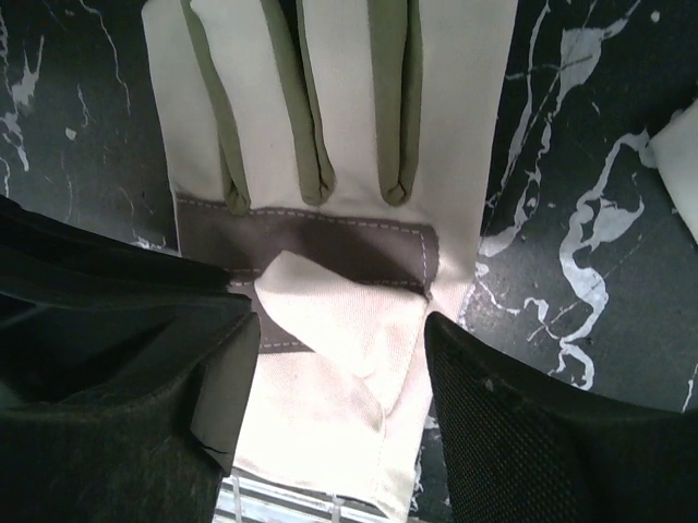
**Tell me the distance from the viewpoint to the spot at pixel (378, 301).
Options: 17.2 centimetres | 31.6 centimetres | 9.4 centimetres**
17.2 centimetres

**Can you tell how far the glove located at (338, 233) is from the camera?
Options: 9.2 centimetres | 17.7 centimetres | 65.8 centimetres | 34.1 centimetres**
17.7 centimetres

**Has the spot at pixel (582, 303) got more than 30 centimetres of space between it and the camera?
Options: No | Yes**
No

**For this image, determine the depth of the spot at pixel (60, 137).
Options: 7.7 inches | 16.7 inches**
7.7 inches

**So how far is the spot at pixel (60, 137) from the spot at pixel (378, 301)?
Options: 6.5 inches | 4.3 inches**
6.5 inches

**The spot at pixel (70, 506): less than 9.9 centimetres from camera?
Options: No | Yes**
Yes

